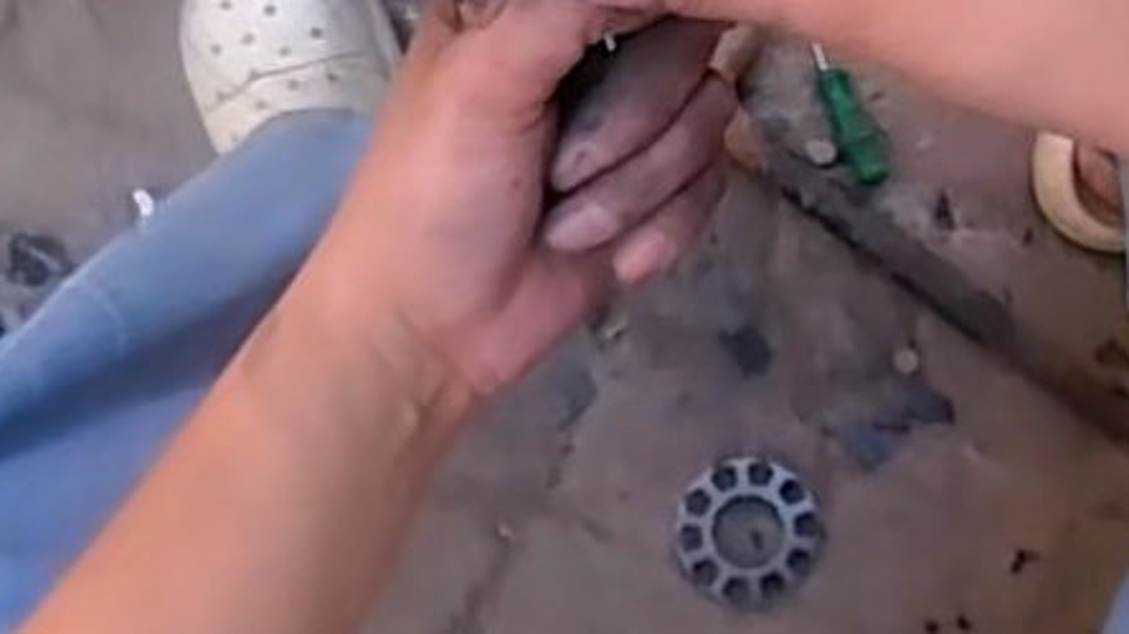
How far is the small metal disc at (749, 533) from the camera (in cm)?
80.1
